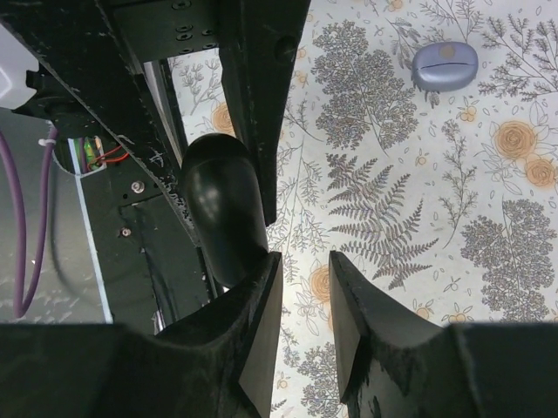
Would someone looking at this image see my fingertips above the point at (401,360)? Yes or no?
Yes.

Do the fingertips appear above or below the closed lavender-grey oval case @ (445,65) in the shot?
In the shot, the fingertips are below the closed lavender-grey oval case @ (445,65).

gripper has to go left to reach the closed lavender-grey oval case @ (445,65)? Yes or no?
No.

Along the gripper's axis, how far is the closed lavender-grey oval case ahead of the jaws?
The closed lavender-grey oval case: 26.7 cm.

